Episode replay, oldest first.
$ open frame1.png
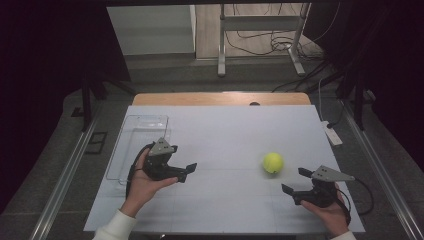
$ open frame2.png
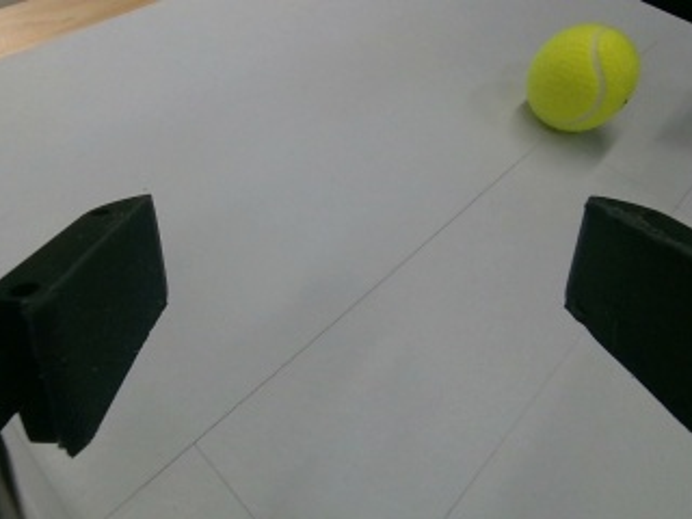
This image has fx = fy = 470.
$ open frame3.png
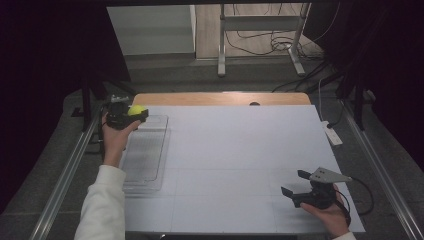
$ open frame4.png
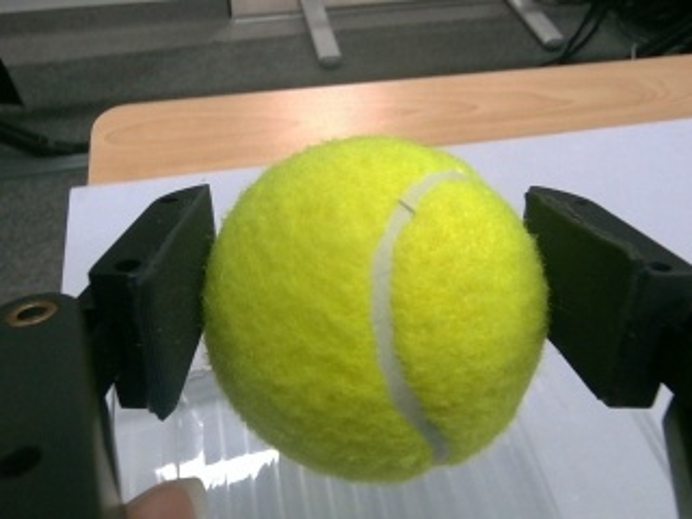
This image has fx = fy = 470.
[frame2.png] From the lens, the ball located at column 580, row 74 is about 11.3 inches away.
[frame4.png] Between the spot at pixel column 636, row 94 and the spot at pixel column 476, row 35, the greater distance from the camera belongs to the spot at pixel column 476, row 35.
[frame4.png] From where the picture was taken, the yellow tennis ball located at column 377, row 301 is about 2.4 inches away.
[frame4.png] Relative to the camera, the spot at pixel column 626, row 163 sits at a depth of 12.8 inches.
